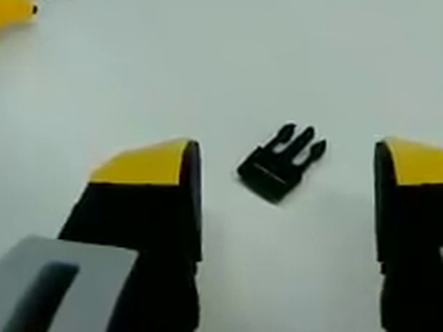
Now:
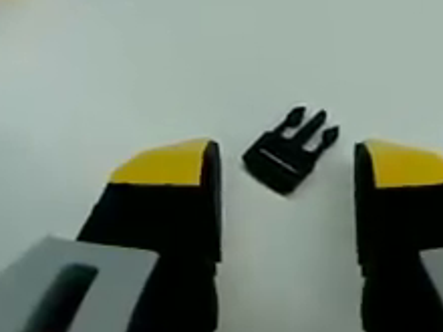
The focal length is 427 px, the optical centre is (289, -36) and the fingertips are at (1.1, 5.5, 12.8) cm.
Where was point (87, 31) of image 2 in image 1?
[93, 60]
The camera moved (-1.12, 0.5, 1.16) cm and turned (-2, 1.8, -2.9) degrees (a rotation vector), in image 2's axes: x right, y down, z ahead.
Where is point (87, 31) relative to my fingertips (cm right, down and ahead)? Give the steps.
Match in image 1: (93, 60)
Lens distortion: too large to triangulate
Depth ≈ 17.8 cm
Right of the camera ≈ -9.2 cm
Down from the camera ≈ 3.1 cm
From the fingertips = (right, down, depth) - fingertips = (-9.2, 3.1, 17.8) - (1.1, 5.5, 12.8) = (-10.3, -2.4, 5.0) cm
Would closing now pinch that exact spot? no
